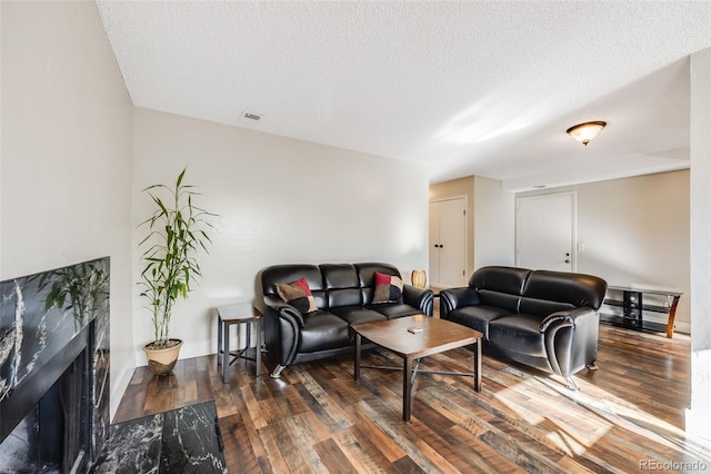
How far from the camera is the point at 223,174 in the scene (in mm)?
3256

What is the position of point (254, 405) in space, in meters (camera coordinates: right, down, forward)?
(-0.75, 1.26, 2.20)

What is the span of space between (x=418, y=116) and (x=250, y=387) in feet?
9.81

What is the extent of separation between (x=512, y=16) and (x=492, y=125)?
1.60 metres

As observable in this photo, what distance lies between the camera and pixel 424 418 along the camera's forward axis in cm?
204

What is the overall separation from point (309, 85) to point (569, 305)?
3.33 m

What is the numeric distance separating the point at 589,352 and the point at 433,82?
2798mm

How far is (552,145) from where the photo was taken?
3795mm

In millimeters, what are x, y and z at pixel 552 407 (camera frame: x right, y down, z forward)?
(1468, 1270, 2178)

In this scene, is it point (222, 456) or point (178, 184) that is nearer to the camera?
point (222, 456)

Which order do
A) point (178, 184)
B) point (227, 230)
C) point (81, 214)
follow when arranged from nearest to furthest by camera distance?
point (81, 214)
point (178, 184)
point (227, 230)

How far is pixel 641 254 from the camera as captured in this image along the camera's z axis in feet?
14.8

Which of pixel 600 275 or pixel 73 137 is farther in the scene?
pixel 600 275

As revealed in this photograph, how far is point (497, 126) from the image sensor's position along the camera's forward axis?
3168 mm

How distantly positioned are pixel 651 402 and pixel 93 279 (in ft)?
12.6

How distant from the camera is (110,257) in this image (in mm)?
2002

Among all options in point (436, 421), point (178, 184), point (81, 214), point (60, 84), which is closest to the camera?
point (60, 84)

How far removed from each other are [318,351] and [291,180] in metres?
2.07

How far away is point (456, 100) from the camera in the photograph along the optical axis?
8.66ft

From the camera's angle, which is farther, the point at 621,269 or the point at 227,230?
the point at 621,269

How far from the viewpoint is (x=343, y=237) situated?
13.5 ft

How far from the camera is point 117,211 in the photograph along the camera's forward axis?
2.25 m

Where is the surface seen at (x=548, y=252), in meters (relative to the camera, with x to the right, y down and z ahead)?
(3.74, 0.29, 5.67)
